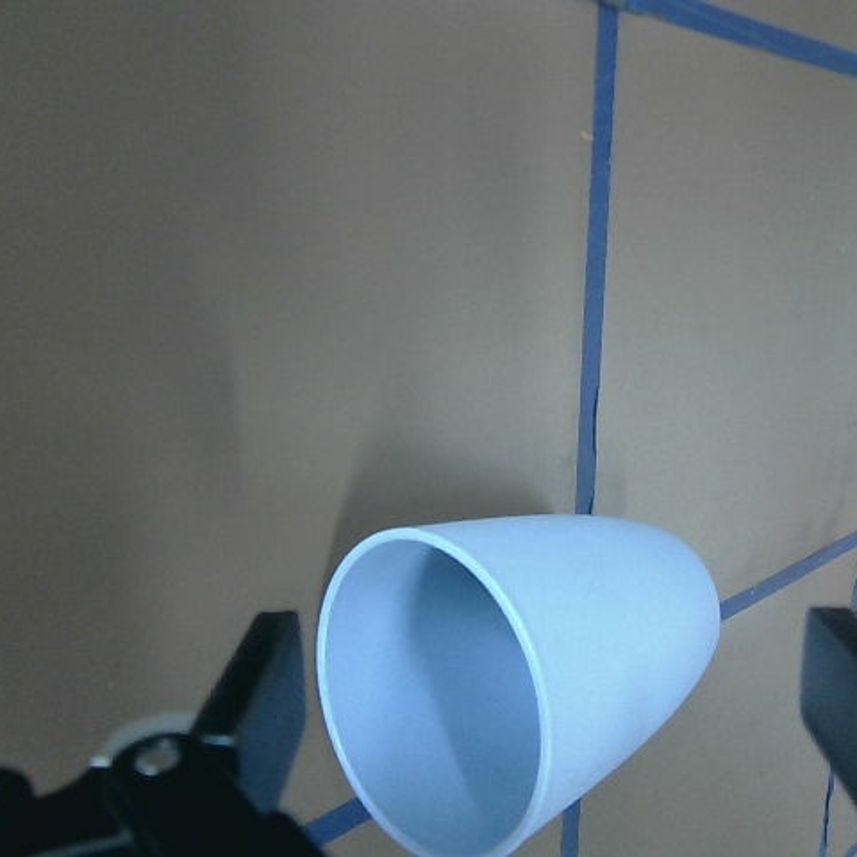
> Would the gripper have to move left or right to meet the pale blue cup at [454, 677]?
left
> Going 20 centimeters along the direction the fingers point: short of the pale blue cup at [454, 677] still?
no
